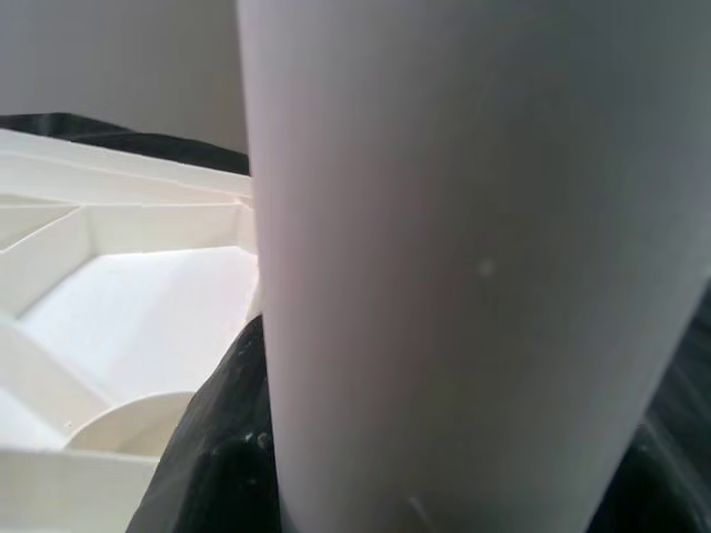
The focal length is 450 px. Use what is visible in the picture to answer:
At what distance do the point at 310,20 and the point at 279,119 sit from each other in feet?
0.036

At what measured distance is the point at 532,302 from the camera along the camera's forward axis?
4.7 centimetres

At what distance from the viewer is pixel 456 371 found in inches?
1.99

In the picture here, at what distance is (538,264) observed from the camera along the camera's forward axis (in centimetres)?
4.6

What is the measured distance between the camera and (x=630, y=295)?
0.049 m

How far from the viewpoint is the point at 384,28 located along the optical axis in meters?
0.040

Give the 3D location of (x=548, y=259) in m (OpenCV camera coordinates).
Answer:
(0.020, 0.000, 0.046)

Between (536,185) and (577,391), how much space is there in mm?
26

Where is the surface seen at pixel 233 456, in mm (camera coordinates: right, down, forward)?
(-15, 24, 56)

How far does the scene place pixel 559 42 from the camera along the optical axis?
3.9 cm

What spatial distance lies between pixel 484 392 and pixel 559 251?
1.8 centimetres

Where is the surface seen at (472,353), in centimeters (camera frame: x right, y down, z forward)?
(1.3, 1.0, 4.9)

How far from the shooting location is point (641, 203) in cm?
4.5

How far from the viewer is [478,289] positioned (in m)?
0.047

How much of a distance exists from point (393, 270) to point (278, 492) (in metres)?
0.036

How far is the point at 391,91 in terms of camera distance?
0.137 feet
